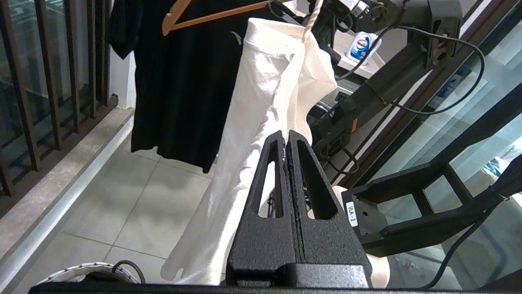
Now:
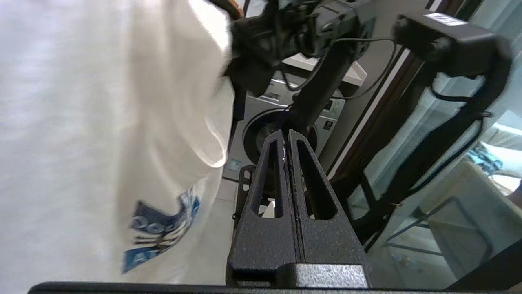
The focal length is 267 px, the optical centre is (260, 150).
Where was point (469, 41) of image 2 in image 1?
out of view
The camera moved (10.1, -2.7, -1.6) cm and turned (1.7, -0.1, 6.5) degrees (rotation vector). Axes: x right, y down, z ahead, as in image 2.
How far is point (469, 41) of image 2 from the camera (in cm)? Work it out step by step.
Same point in image 1: out of view, so can't triangulate
Depth ≈ 17.9 cm
